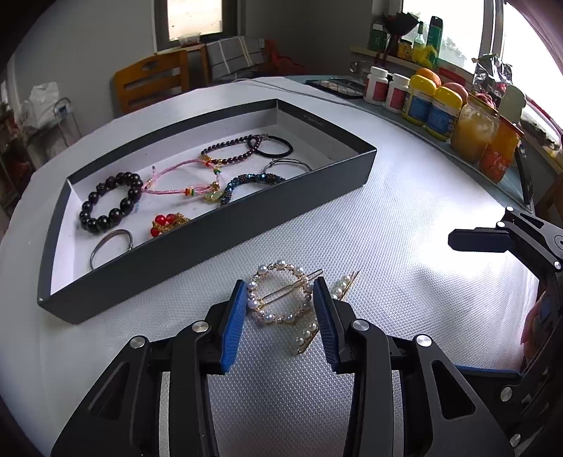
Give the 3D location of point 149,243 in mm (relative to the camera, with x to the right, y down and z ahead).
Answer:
(-72, 6, 102)

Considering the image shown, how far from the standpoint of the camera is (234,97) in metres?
0.390

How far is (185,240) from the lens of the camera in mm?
118

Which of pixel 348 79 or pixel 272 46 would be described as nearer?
pixel 348 79

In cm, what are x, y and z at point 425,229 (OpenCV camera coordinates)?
(13.4, -0.2, 16.9)

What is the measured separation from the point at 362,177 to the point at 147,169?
236 mm

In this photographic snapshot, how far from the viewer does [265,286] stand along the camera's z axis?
134 mm

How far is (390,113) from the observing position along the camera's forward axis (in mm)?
384

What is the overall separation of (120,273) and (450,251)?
25.6 centimetres

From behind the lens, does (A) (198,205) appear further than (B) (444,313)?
Yes

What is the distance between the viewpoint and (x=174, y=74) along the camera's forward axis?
32.10 inches

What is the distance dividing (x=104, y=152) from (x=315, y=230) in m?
0.376

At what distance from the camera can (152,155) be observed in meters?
0.214

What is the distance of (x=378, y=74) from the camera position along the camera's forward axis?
35.4cm

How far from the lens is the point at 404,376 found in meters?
0.059

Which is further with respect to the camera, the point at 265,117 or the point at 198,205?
the point at 265,117

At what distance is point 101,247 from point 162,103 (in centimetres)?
45.0

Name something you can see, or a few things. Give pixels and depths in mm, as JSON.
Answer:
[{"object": "dark tray", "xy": [197, 239], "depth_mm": 124}, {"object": "bench", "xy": [405, 246], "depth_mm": 156}, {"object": "round pearl hair clip", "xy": [280, 298], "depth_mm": 129}]
